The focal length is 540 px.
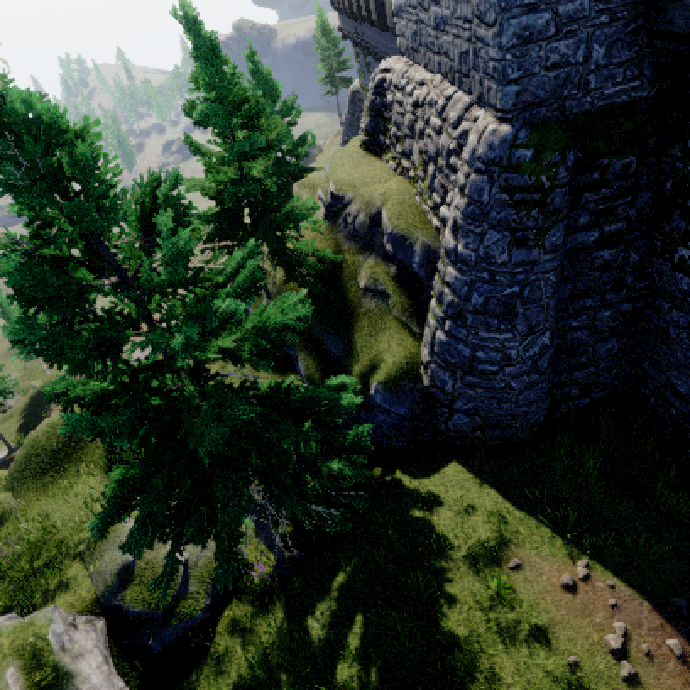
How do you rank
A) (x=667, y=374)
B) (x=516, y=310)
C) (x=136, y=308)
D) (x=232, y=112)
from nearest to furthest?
(x=136, y=308), (x=516, y=310), (x=667, y=374), (x=232, y=112)

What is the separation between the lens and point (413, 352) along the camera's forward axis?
1578cm

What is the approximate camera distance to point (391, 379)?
15223mm

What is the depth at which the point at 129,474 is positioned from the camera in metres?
8.80

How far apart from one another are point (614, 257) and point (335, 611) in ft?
34.5

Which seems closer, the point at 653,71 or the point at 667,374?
the point at 653,71

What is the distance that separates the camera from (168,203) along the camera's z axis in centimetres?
796

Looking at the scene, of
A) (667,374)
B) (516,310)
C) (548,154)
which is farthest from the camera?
(667,374)

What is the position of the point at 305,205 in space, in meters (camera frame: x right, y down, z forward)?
(-1.21, -4.23, 15.92)

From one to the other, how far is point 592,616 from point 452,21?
13.4 meters

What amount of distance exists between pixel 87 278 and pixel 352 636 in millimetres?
8982

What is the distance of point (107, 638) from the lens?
12377mm

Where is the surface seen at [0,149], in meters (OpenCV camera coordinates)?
(-4.19, -2.39, 6.20)

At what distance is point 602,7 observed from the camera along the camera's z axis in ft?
34.9

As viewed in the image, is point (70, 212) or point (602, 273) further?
point (602, 273)

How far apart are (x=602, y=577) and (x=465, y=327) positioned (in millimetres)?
5850

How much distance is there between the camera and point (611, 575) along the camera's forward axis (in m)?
11.3

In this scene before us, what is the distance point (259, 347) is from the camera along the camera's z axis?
8.98 metres

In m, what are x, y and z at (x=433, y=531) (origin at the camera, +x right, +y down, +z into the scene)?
(2.04, 4.31, 13.11)

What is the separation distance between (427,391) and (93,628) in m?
9.90

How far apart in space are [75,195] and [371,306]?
11053 millimetres

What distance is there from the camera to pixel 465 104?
13.3m
